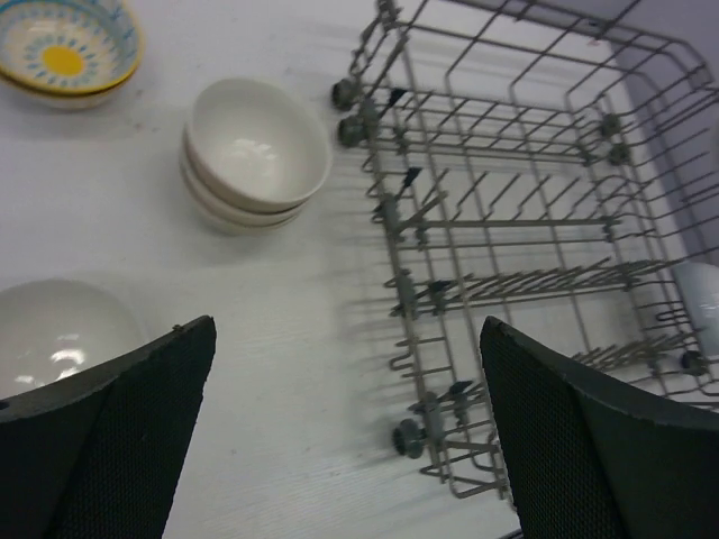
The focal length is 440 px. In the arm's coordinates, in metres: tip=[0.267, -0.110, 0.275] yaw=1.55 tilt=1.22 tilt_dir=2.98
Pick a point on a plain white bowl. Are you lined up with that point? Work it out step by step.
Plain white bowl: at (63, 328)
Where the gripper would land if lowered vertically: (237, 398)
Offset right in the image: about -0.137 m
Offset up in the image: about 0.045 m
Image right, in the arm's axes = (cos(yaw), sin(yaw)) = (cos(1.55), sin(1.55)) = (0.021, 1.000)
Image up, in the arm's axes = (-sin(yaw), cos(yaw)) = (-1.000, 0.021)
Move = offset right * image right + offset up * image up = -0.137 * (0.021, 1.000) + 0.045 * (-1.000, 0.021) = (-0.048, -0.136) m
Target = tip + move = (0.267, -0.110) + (-0.048, -0.136) = (0.219, -0.246) m
Length of the move = sqrt((-0.048)^2 + (-0.136)^2) = 0.144 m
Lined up (within 0.02 m)? 0.144 >= 0.02, so no
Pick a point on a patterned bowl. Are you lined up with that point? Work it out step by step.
Patterned bowl: at (63, 47)
Where the gripper would land if lowered vertically: (237, 398)
Offset right in the image: about -0.183 m
Offset up in the image: about 0.284 m
Image right, in the arm's axes = (cos(yaw), sin(yaw)) = (cos(1.55), sin(1.55)) = (0.021, 1.000)
Image up, in the arm's axes = (-sin(yaw), cos(yaw)) = (-1.000, 0.021)
Move = offset right * image right + offset up * image up = -0.183 * (0.021, 1.000) + 0.284 * (-1.000, 0.021) = (-0.288, -0.177) m
Target = tip + move = (0.267, -0.110) + (-0.288, -0.177) = (-0.021, -0.287) m
Length of the move = sqrt((-0.288)^2 + (-0.177)^2) = 0.338 m
Lined up (within 0.02 m)? 0.338 >= 0.02, so no
